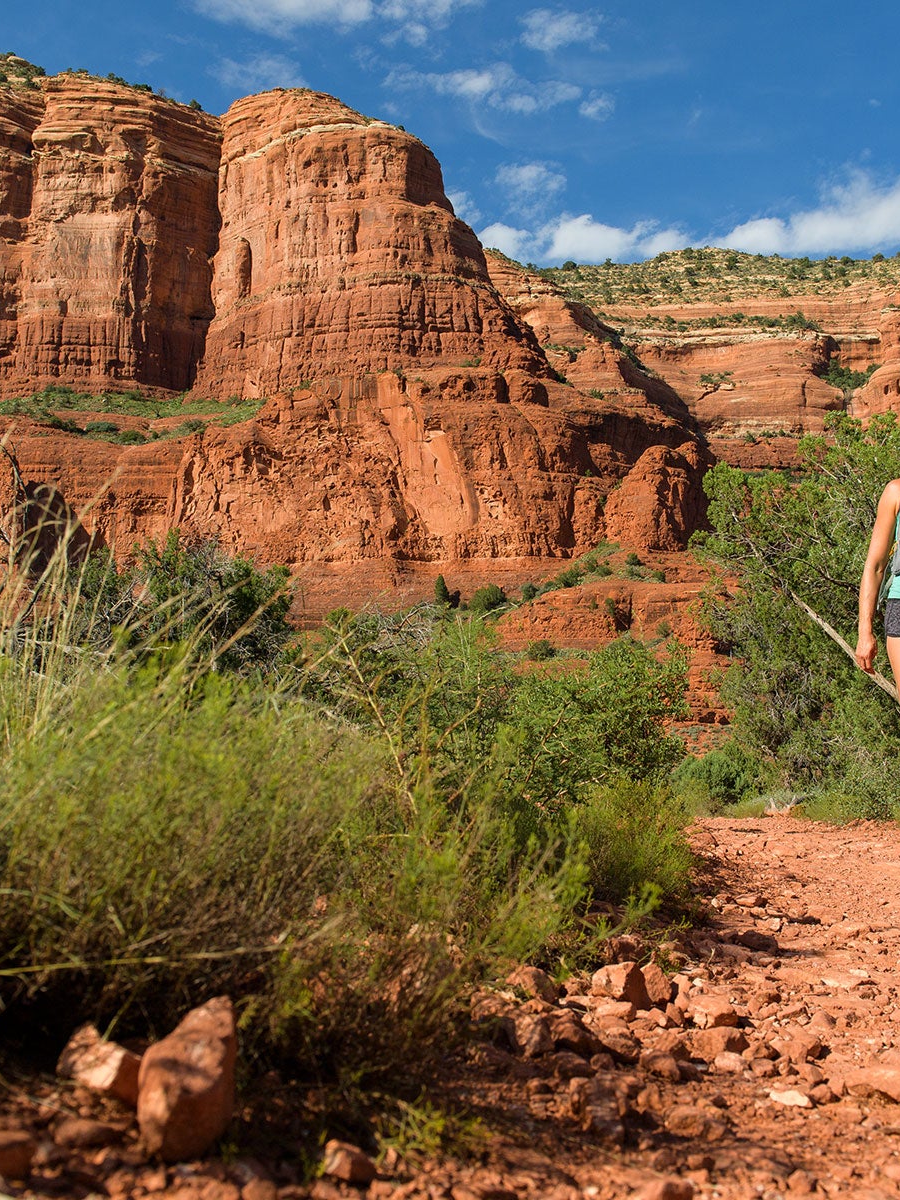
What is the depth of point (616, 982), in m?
3.473
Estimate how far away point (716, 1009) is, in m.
3.389
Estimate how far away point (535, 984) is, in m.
3.275
